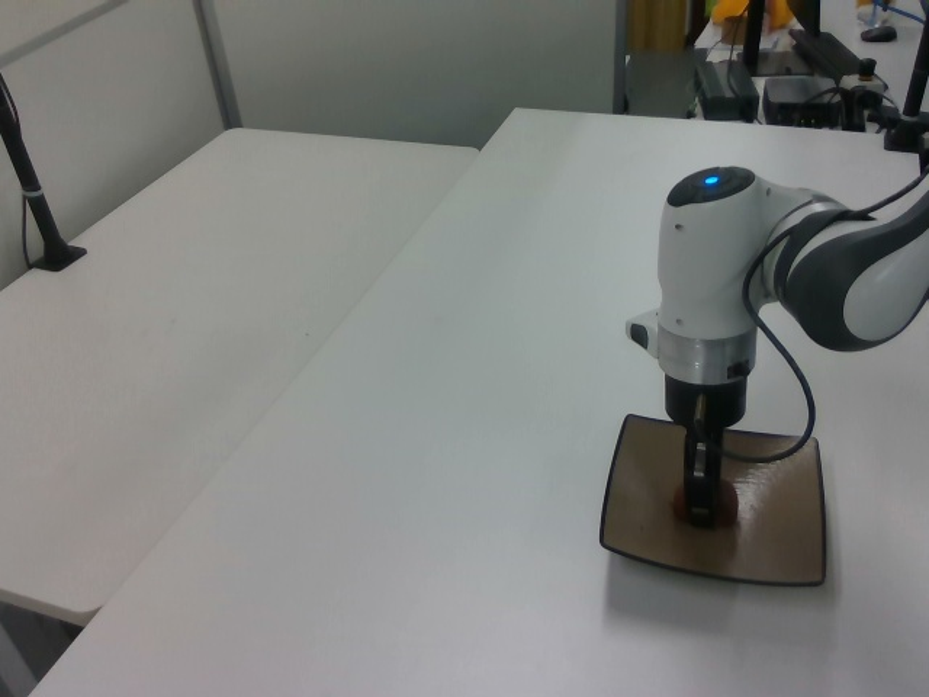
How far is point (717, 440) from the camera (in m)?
0.849
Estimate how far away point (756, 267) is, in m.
0.751
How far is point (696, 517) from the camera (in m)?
0.885
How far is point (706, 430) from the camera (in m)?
0.823
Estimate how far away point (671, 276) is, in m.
0.762
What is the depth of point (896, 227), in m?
0.671
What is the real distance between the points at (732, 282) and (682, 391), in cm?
12.2
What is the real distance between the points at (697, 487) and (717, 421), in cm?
6.5
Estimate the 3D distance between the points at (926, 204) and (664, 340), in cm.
23.8
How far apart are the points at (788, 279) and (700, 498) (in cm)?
24.4
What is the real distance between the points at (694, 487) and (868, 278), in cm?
26.0
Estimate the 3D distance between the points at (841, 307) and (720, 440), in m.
0.214
